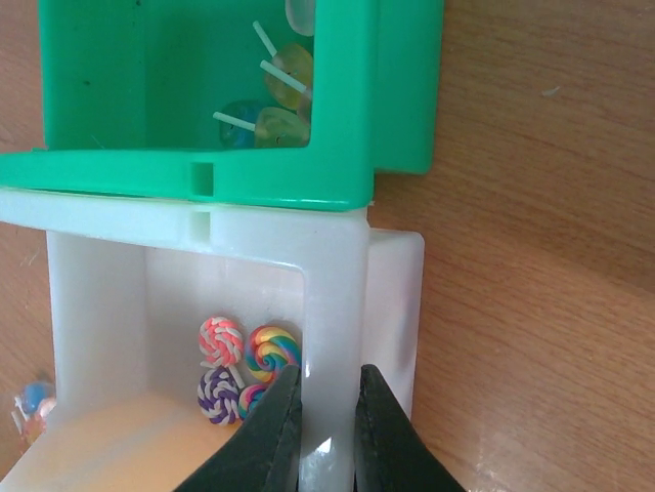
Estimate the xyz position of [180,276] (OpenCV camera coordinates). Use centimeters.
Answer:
(-7.2, 1.5, 19.6)

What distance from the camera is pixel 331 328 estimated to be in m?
0.07

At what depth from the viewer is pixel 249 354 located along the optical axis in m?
0.17

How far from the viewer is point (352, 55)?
0.07 m

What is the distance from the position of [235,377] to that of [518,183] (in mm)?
139

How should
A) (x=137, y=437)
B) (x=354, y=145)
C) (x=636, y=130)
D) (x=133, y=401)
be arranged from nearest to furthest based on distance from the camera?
(x=354, y=145), (x=636, y=130), (x=137, y=437), (x=133, y=401)

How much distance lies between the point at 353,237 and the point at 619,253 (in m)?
0.09

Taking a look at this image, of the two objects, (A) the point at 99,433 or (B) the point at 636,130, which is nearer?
(B) the point at 636,130

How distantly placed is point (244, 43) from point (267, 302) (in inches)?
4.29

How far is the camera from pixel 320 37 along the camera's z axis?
0.231ft

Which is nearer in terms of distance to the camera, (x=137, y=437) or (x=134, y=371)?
(x=137, y=437)

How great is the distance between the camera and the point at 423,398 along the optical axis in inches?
5.65

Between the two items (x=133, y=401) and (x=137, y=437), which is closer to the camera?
(x=137, y=437)

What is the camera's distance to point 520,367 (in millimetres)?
126

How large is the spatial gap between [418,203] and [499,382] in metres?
0.07

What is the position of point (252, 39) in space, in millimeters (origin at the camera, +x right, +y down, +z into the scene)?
(-31, -84, 164)

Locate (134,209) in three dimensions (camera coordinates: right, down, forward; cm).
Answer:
(-4.4, -0.8, 9.0)

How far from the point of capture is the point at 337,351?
0.07m

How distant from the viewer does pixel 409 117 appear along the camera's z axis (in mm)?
114

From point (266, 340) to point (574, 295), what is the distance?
11.2 centimetres

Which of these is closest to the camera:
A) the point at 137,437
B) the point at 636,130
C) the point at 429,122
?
the point at 636,130

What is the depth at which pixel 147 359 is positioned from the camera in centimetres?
21.2

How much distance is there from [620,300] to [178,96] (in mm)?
191
